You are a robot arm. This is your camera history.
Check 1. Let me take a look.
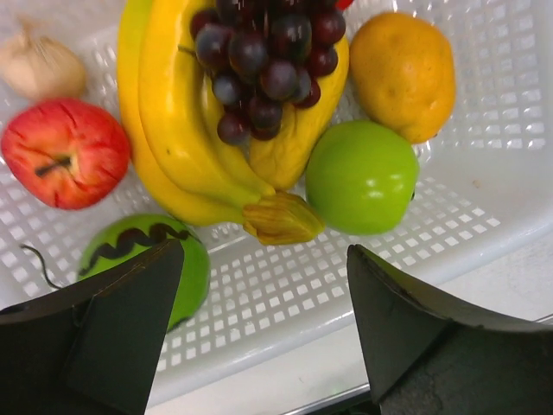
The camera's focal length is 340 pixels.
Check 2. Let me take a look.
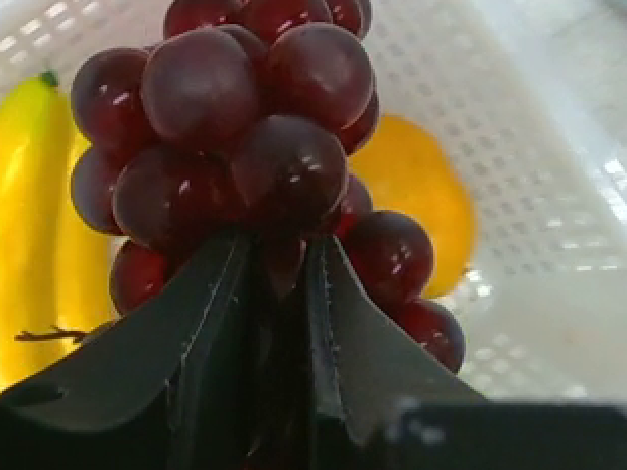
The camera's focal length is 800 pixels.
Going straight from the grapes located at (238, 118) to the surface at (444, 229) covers 19.4 centimetres.
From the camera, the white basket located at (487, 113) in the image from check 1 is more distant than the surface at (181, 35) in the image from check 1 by 5.1 centimetres.
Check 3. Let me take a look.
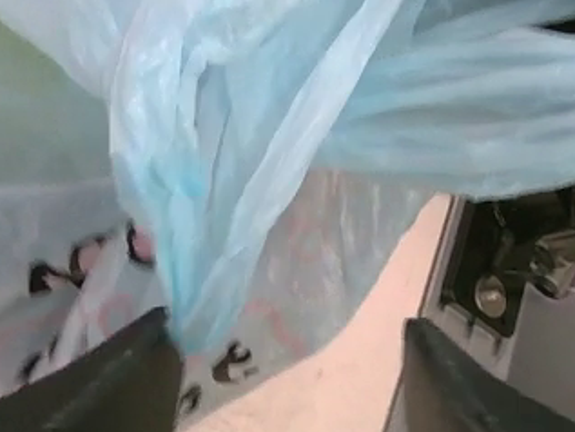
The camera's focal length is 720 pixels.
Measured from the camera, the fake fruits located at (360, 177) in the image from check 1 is 20.7 centimetres away.
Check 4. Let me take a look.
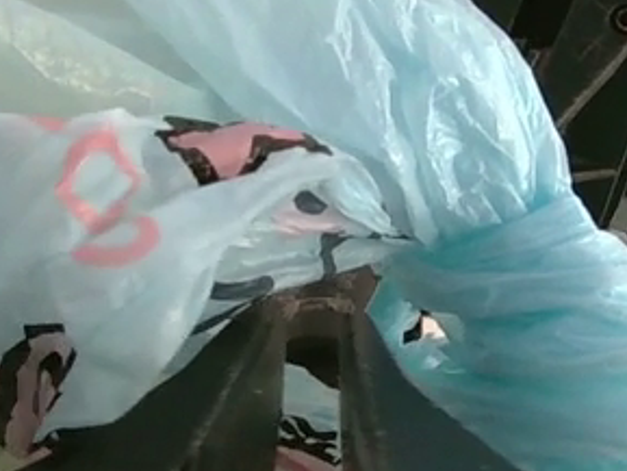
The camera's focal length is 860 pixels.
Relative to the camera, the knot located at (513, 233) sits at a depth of 13.0 centimetres.
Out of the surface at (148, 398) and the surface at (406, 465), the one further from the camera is the surface at (148, 398).
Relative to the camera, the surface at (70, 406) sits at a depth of 10.5 centimetres.
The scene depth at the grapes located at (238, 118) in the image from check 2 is 13.5 centimetres.
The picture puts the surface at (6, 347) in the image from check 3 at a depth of 31.1 centimetres.
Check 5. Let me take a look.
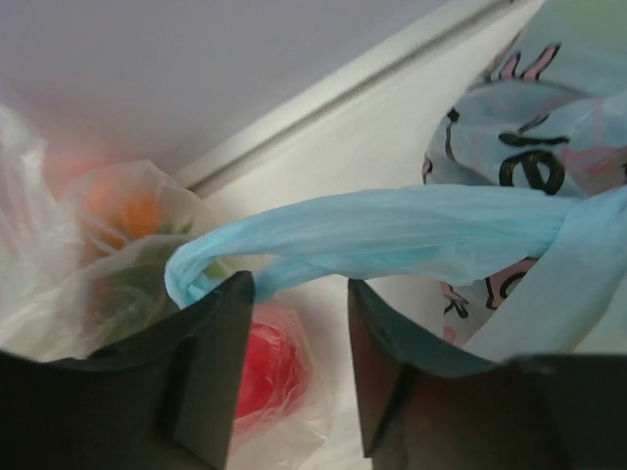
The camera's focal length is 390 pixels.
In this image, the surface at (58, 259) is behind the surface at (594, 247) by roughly 7.8 centimetres.
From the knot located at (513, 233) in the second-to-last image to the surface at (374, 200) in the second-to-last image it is 2.2 centimetres.
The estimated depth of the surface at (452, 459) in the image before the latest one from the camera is 8.1 centimetres.
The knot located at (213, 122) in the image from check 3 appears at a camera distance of 15.4 centimetres.
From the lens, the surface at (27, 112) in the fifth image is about 21.4 centimetres away.
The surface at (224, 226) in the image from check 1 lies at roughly 28.7 centimetres from the camera.
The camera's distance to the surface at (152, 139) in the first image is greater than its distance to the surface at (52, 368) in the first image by 13.0 centimetres.
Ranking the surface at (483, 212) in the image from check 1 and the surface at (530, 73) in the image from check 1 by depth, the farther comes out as the surface at (483, 212) in the image from check 1.
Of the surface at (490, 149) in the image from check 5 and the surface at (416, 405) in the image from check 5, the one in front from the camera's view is the surface at (416, 405) in the image from check 5.
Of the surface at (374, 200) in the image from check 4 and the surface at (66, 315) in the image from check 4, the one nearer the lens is the surface at (66, 315) in the image from check 4.
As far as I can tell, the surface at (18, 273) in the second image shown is 27.7 centimetres from the camera.
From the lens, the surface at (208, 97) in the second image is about 13.2 centimetres away.
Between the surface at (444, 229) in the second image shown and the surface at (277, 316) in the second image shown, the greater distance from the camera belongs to the surface at (444, 229) in the second image shown.
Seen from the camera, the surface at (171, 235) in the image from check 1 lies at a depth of 20.9 centimetres.
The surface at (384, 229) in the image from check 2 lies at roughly 15.2 centimetres from the camera.
